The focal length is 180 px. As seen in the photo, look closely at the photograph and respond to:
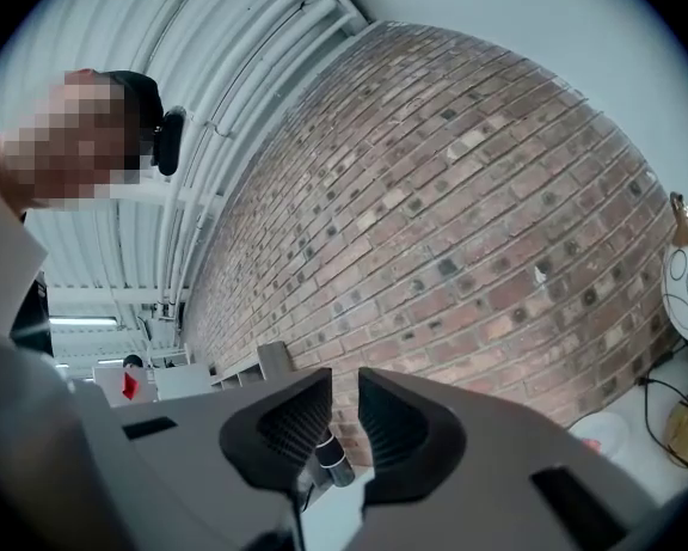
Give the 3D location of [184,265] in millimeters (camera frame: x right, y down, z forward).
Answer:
(-1724, -115, 1581)

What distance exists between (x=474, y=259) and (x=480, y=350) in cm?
20.9

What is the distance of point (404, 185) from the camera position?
1.525ft

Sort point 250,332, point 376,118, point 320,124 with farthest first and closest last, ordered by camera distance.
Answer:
point 250,332
point 320,124
point 376,118

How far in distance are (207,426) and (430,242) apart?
1.574 feet

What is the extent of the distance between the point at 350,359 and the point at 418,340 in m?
0.228

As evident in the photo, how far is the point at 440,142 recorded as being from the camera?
403 millimetres

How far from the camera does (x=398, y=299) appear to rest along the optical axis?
0.463m

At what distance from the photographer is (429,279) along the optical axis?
1.376ft

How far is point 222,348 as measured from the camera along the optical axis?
1.252 meters

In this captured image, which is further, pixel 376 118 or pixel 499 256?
pixel 376 118

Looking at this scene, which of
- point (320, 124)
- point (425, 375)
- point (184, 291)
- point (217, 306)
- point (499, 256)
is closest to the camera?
point (499, 256)

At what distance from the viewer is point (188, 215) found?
1.177 m

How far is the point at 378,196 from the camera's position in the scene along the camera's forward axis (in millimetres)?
511

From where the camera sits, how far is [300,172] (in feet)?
2.417

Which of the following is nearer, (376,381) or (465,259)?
(376,381)

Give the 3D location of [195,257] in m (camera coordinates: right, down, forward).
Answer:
(-1.722, -0.219, 1.744)

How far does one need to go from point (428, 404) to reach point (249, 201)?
1276mm

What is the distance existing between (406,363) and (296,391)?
0.446 meters

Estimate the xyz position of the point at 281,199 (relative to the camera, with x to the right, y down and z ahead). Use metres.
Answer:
(-0.300, -0.369, 0.809)

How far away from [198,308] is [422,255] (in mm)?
2389

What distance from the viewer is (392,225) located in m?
0.483

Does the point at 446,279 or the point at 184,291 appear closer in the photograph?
the point at 446,279
